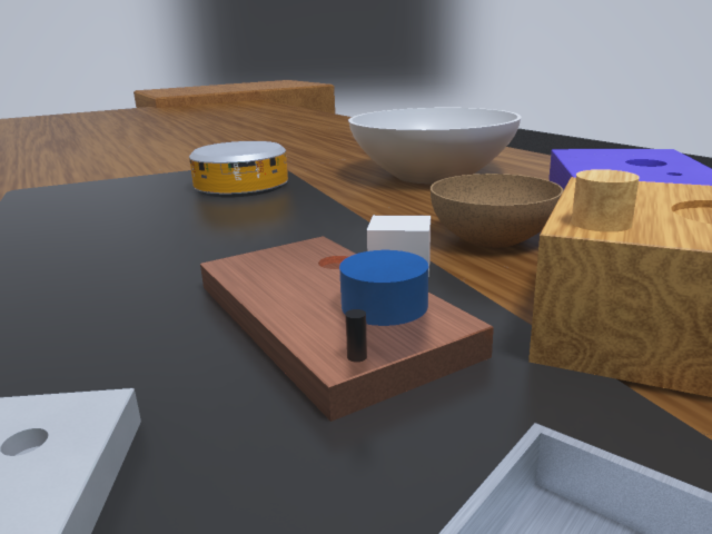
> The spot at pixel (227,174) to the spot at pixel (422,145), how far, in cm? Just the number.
16.3
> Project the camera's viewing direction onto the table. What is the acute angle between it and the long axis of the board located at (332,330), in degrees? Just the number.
31
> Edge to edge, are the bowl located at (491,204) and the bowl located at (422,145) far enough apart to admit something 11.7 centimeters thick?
No
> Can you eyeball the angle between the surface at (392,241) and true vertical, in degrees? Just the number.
0
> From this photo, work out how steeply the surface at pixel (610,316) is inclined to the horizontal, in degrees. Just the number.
90
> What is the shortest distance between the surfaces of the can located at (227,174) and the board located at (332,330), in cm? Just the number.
17.0
